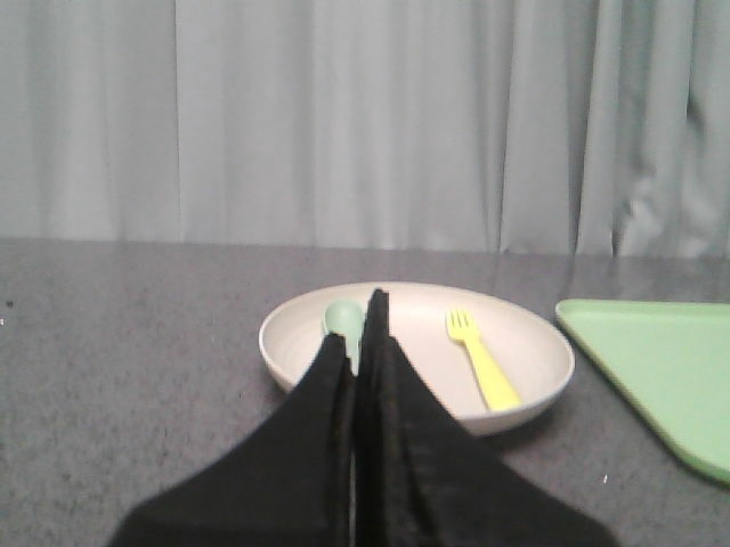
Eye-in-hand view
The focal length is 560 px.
the point at (222,29) further from lens than the point at (538,448)
A) No
B) Yes
Answer:
B)
Depth estimate for the point at (439,283), please.
A) 2.081 metres
B) 1.151 metres
C) 3.763 metres
D) 0.637 metres
Answer:
D)
Depth-wise, the point at (347,300) or the point at (102,473): which comes first?
A) the point at (347,300)
B) the point at (102,473)
Answer:
B)
Guess how far the point at (654,91) is from the lens.
A) 0.754 metres
B) 1.311 metres
C) 0.434 metres
Answer:
A)
Along the viewing direction, how far away is the point at (611,207)?
A) 0.786 metres
B) 1.431 metres
Answer:
A)
